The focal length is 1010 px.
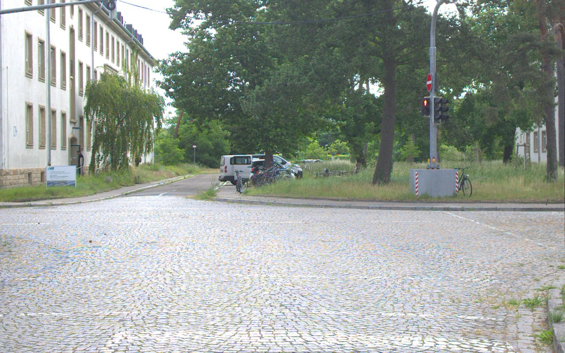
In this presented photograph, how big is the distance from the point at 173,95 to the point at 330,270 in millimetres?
40678

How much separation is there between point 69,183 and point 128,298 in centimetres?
3453

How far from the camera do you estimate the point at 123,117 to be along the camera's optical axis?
6525 centimetres

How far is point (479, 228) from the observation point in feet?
70.3

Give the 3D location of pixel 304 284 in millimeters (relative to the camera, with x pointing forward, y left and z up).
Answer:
(11971, -283, -1312)

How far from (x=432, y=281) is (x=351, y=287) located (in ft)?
4.31

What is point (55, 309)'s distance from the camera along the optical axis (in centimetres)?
1014

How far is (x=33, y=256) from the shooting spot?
15.7 metres

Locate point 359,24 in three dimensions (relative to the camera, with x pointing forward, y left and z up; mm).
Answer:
(37464, -2932, 5477)

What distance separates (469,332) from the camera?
359 inches

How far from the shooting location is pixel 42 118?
166 ft

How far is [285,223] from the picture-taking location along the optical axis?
23108 mm

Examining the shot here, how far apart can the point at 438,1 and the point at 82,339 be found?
1316 inches

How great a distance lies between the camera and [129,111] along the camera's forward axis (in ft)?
209

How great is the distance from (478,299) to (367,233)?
8.87 m

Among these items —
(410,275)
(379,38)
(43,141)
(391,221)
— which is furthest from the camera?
(43,141)

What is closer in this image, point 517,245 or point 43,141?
point 517,245

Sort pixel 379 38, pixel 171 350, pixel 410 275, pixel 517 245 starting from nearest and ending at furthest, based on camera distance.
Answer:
pixel 171 350
pixel 410 275
pixel 517 245
pixel 379 38

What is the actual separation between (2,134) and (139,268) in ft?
108

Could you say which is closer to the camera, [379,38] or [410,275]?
[410,275]

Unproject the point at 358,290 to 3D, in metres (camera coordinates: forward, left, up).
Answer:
(11.61, -0.90, -1.35)

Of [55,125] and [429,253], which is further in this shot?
[55,125]

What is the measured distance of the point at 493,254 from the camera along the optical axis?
16.0 meters
